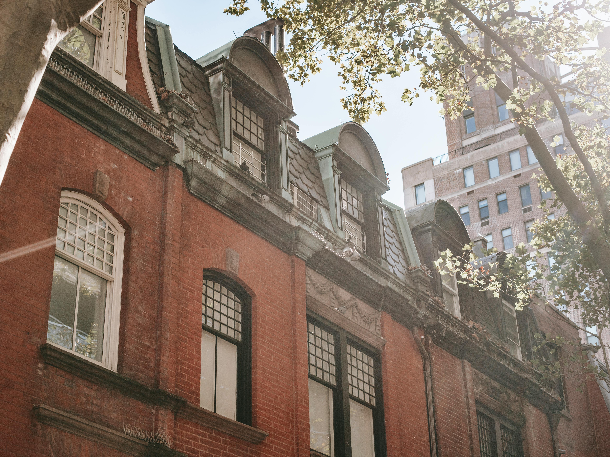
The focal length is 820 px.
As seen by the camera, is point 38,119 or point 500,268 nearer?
point 38,119

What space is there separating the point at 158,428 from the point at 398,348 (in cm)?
795

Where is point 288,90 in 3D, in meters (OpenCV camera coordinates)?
(-0.34, -2.95, 17.48)

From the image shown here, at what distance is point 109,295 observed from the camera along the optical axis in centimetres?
1146

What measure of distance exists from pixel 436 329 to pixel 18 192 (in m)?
11.6

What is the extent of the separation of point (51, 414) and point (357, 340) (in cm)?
837

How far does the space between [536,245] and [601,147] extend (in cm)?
245

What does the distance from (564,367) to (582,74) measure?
14.9m

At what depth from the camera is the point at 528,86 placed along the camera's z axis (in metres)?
17.4

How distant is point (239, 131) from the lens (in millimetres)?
16035

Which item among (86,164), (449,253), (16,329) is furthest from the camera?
(449,253)

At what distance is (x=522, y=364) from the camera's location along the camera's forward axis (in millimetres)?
23064

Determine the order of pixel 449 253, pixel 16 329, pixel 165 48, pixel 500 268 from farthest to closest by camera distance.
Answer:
1. pixel 500 268
2. pixel 449 253
3. pixel 165 48
4. pixel 16 329

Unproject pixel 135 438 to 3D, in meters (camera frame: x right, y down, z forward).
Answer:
(-2.20, 2.73, 10.60)

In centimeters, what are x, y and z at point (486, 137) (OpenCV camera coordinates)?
(1445, -724, 6521)

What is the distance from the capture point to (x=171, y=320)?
39.4ft

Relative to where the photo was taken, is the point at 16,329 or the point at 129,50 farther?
the point at 129,50

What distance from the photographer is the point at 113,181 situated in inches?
474

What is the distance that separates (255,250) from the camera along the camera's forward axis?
48.1 ft

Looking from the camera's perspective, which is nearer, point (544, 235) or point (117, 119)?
point (117, 119)

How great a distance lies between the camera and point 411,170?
64652mm

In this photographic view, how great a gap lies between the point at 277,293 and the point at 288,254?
1.01m

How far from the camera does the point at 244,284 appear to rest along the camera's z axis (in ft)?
46.4
